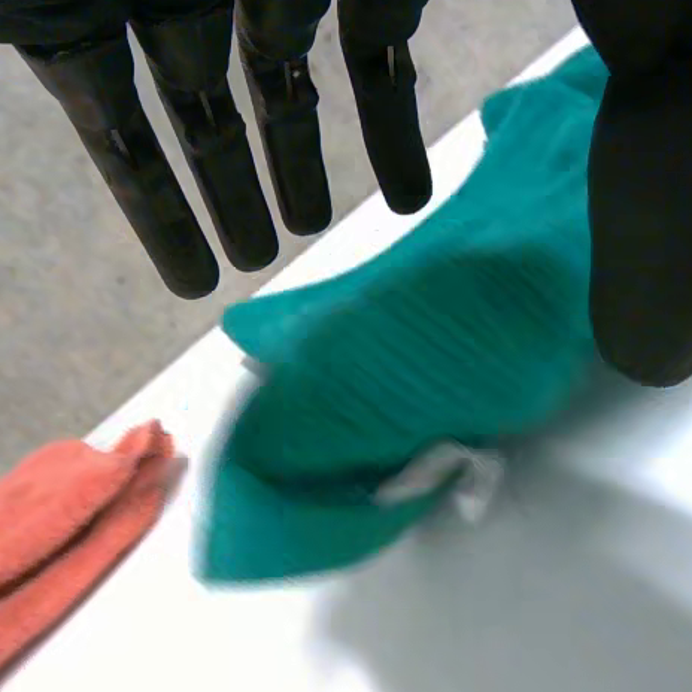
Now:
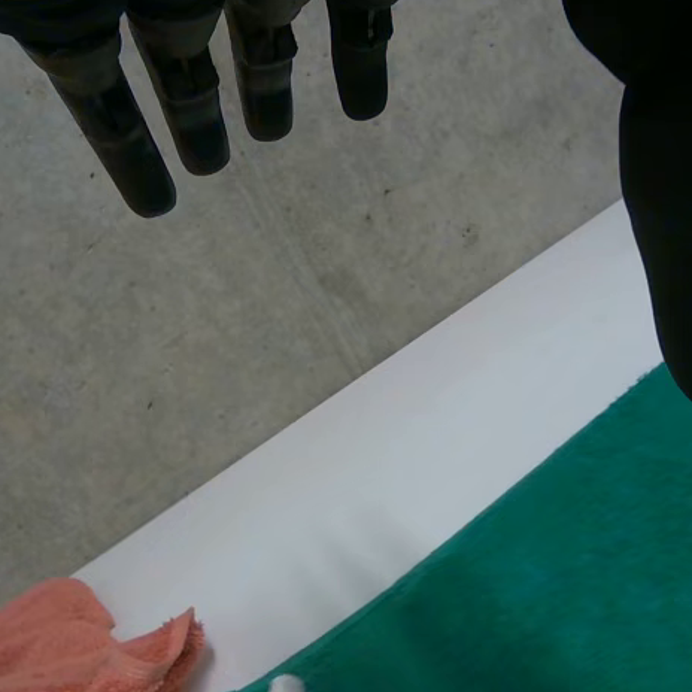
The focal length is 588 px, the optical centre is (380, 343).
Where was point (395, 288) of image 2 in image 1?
[350, 140]
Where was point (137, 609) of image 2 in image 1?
hidden
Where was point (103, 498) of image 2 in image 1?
[93, 373]
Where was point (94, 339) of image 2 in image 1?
[53, 219]
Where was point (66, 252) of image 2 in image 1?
[6, 133]
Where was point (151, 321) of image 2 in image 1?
[106, 196]
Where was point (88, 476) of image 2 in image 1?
[74, 353]
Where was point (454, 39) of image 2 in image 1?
out of view
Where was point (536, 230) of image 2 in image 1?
[492, 65]
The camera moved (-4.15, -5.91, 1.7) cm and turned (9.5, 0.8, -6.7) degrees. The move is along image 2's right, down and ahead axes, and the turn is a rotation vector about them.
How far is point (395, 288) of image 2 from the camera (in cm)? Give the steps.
Match in image 1: (350, 140)
Lens distortion: small
Without the rotation = (350, 140) rotated by (-9.5, -0.8, 6.7) degrees = (361, 241)
Shift in y = 241 - 288 = -47 px
Pixels from centre = 241 - 343 = -102 px
Depth = (focal length × move down - pixels from centre × move ahead) / shift = (588 × (-5.91) - (-102) × 1.7) / (-47) = (-3475.08 - (-173.4)) / (-47) = -3301.68 / (-47) = 70.2 cm
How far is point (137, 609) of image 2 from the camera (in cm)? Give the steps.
Match in image 1: hidden, so can't triangulate
Estimated depth ≈ 43.0 cm
